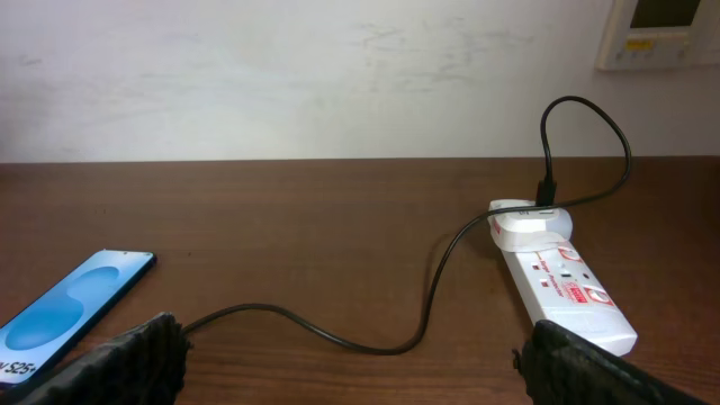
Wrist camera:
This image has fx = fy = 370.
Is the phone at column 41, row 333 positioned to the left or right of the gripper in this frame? Left.
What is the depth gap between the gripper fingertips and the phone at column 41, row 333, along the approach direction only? 15.6 centimeters.
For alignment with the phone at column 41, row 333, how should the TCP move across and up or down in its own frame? Left 26.5 centimeters and down 15.5 centimeters.
